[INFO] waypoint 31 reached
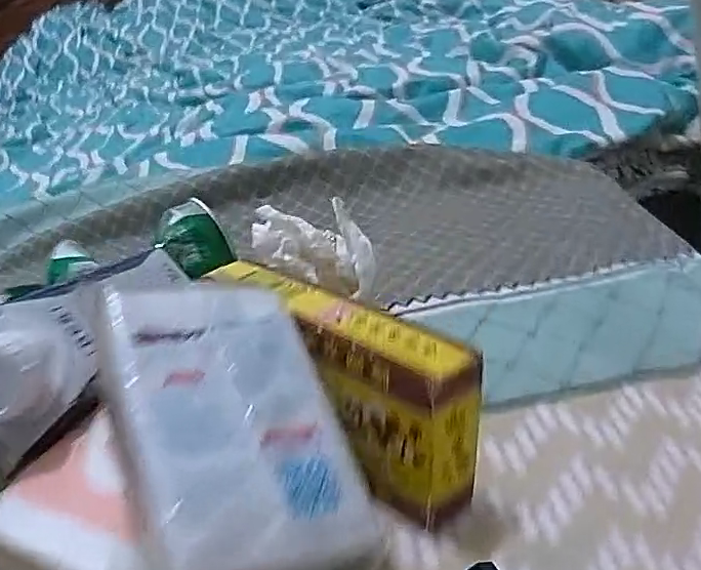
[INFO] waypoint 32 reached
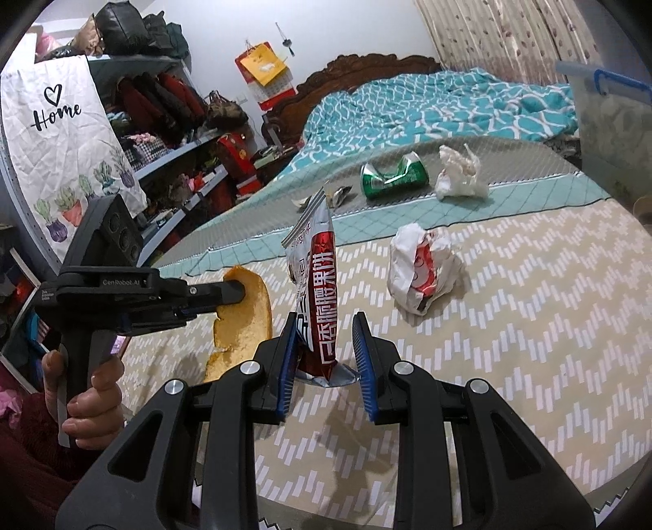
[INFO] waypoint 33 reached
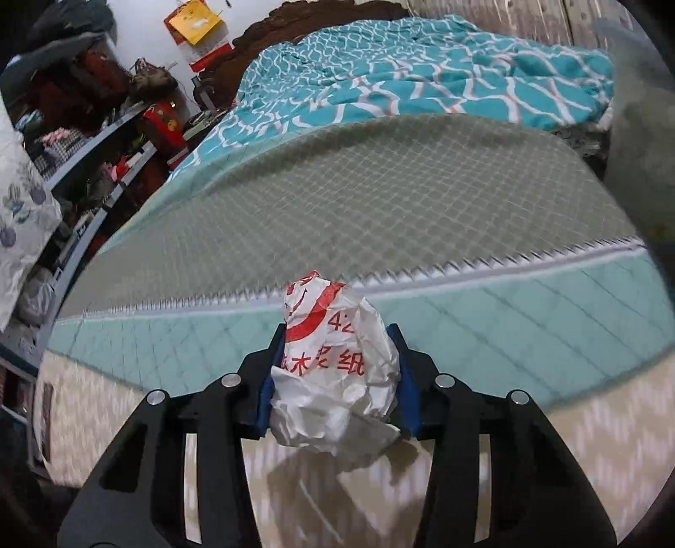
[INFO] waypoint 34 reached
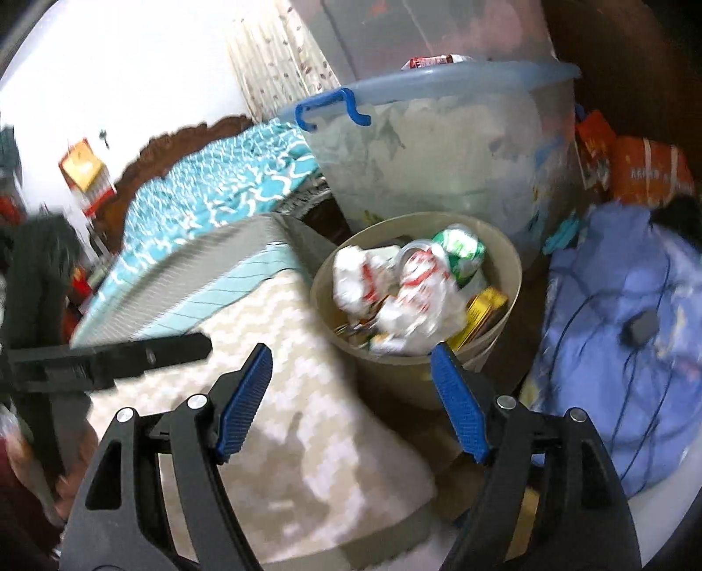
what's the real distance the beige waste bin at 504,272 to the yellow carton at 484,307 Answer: 6.0 cm
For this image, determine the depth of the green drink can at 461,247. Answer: 27.2 cm
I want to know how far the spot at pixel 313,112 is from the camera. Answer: 34.6 cm
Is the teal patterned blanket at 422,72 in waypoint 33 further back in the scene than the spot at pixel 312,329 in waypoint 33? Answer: Yep
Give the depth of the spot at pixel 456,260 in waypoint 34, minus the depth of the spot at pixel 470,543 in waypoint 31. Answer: 6.4 cm
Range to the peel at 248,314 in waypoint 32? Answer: 18.1 cm
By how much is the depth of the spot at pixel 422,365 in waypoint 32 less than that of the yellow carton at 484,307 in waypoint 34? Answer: 6.0 cm
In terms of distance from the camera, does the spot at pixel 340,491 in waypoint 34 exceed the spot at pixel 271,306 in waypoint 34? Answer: Nope
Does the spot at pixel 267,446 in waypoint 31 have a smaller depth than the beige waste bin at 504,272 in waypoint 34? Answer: Yep
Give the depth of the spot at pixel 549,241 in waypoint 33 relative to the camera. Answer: 13.3 cm
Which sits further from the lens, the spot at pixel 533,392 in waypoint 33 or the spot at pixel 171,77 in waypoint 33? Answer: The spot at pixel 171,77 in waypoint 33
